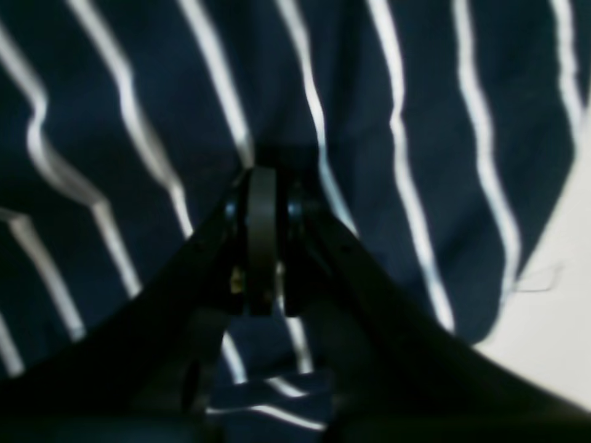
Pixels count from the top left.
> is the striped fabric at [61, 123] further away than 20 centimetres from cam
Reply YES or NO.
NO
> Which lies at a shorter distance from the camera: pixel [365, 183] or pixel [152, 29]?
pixel [152, 29]
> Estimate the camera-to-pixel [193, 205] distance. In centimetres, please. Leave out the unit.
11.2
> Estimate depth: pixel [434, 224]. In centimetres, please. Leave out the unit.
12.8
